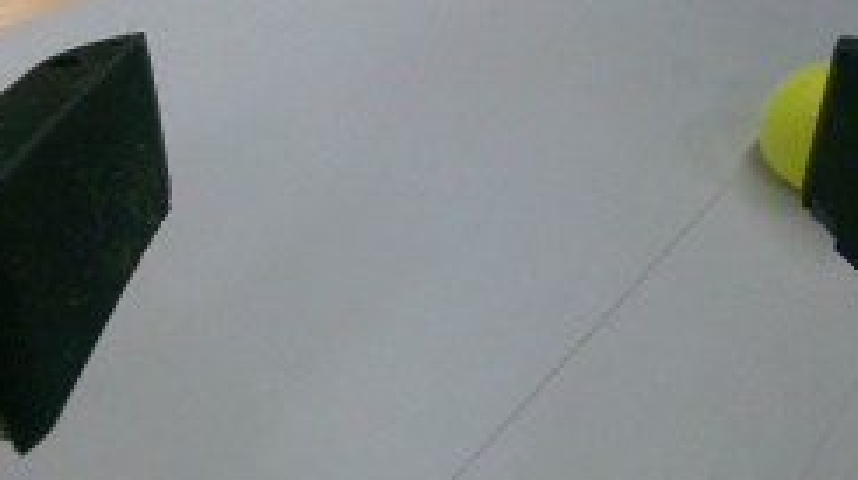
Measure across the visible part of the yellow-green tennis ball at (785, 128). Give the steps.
Physical span: about 5.2 cm
Edges: (775, 172), (801, 66)
Span in the image = sqrt((801 - 775)^2 + (172 - 66)^2) = 109 px
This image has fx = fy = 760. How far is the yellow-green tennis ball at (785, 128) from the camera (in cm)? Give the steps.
Distance = focal length * physical span / span in the image = 760 * 5.2 / 109 = 36.3 cm
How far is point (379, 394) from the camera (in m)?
0.279
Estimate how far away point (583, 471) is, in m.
0.273
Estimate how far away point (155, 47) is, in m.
0.378
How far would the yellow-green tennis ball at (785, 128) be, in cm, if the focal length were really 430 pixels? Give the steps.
Distance = focal length * physical span / span in the image = 430 * 5.2 / 109 = 20.5 cm
